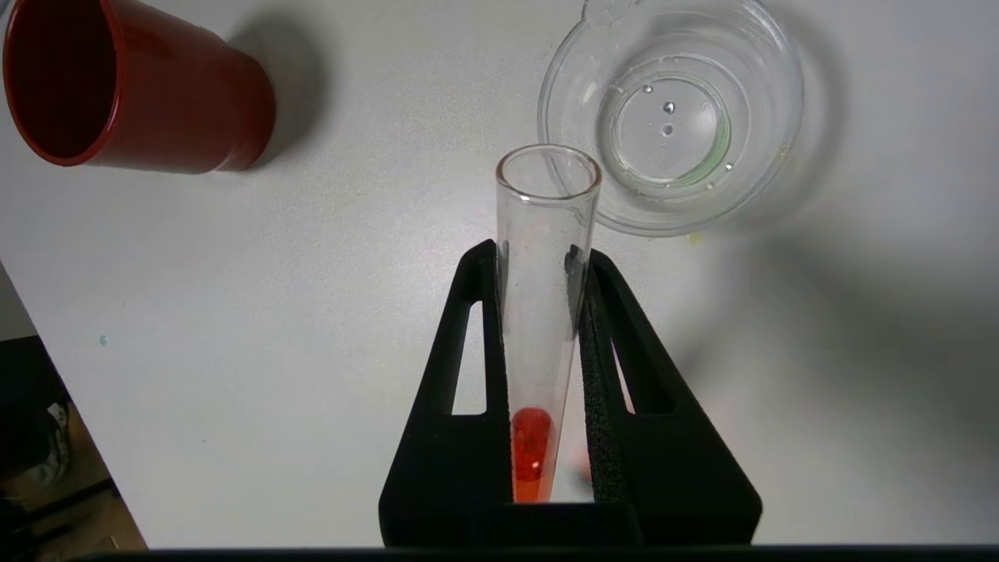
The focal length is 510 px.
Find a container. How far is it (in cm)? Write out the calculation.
Location: (780, 140)
Edge pixels: (538, 119), (803, 119)
Apparent span = 803 − 538 = 265 px
Real span ≈ 10.8 cm
Distance = focal length × real span ÷ apparent span = 510 × 10.8 ÷ 265 = 20.8 cm
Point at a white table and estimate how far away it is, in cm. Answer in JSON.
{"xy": [235, 313], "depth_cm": 31.8}
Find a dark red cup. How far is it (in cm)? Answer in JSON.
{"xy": [133, 86], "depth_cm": 20.9}
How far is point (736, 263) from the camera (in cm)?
21.1
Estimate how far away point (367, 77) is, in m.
0.27
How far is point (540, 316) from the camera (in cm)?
11.6
